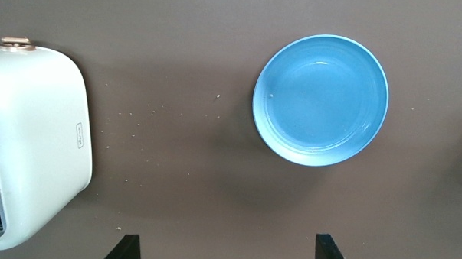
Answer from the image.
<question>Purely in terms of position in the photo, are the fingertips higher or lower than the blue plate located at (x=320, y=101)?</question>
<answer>lower</answer>
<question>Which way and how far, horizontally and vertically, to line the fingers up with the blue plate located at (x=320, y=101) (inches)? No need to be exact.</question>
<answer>right 5 inches, then up 3 inches</answer>
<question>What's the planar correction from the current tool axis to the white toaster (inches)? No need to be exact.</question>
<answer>left 9 inches, then up 2 inches</answer>
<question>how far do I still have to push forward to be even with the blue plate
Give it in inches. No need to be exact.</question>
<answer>approx. 12 inches</answer>
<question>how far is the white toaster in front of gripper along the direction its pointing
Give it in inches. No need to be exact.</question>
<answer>approx. 7 inches</answer>
